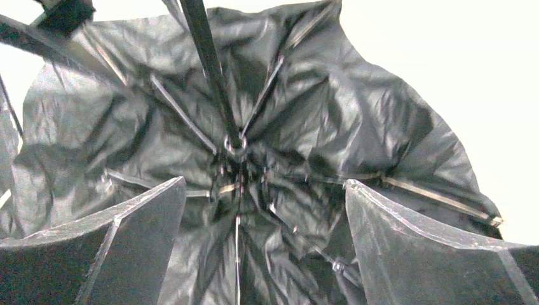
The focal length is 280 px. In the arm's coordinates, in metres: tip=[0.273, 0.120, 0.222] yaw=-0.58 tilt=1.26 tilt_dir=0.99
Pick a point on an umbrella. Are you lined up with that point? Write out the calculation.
Umbrella: at (197, 101)
Spot straight below the gripper: (272, 231)
Error right in the image ≈ -0.117 m
Error up in the image ≈ 0.195 m
Image right, in the arm's axes = (cos(yaw), sin(yaw)) = (cos(-0.58), sin(-0.58)) = (0.836, -0.548)
Image up, in the arm's axes = (-sin(yaw), cos(yaw)) = (0.548, 0.836)
Move = error right × image right + error up × image up = -0.117 × (0.836, -0.548) + 0.195 × (0.548, 0.836) = (0.009, 0.227) m
Target = tip + move = (0.273, 0.120) + (0.009, 0.227) = (0.282, 0.347) m
Length of the move = √(0.009² + 0.227²) = 0.227 m
Lined up (within 0.02 m)? 0.227 ≥ 0.02, so no
